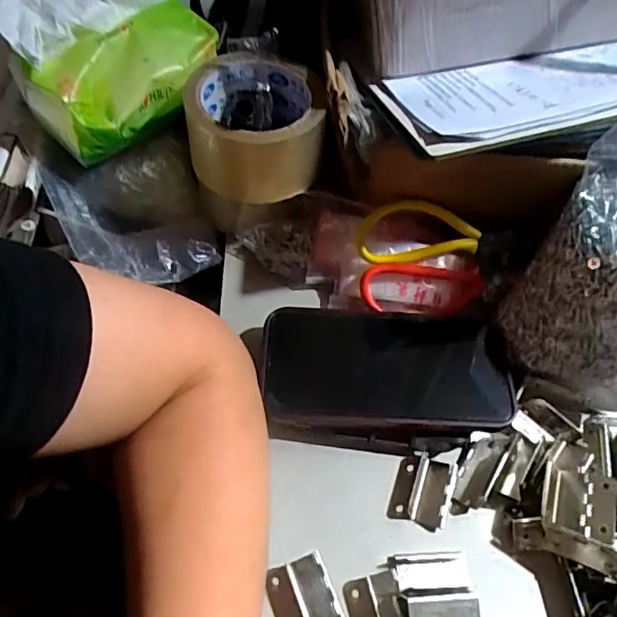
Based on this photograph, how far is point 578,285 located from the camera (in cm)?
32.7

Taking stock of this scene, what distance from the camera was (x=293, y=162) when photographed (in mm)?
363

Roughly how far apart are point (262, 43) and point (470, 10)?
0.130 meters

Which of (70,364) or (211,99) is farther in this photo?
(211,99)

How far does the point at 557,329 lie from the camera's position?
34.4 centimetres

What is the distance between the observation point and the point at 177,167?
0.428 m

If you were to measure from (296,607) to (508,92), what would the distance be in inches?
12.96

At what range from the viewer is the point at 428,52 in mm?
398

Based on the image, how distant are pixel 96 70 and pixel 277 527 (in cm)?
31.4

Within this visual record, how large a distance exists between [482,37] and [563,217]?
0.449 feet

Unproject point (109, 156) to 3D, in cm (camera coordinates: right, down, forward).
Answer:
(-14.8, -11.4, 40.4)

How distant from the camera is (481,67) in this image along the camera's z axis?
370 mm

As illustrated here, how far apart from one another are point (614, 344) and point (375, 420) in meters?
0.151

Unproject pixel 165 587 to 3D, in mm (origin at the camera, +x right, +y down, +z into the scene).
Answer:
(-65, 127, 248)

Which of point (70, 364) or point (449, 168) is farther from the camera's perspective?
point (449, 168)

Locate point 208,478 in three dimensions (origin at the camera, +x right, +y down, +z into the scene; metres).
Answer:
(-0.049, 0.083, 0.266)

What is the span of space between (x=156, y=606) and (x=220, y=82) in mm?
316

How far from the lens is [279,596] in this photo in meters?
0.302

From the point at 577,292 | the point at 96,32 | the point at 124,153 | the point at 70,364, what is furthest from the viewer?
the point at 124,153

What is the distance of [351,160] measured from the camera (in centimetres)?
39.1

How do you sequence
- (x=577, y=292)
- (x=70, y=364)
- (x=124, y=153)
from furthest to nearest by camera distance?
(x=124, y=153) → (x=577, y=292) → (x=70, y=364)

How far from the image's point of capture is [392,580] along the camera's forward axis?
307 mm

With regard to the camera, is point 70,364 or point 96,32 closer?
point 70,364
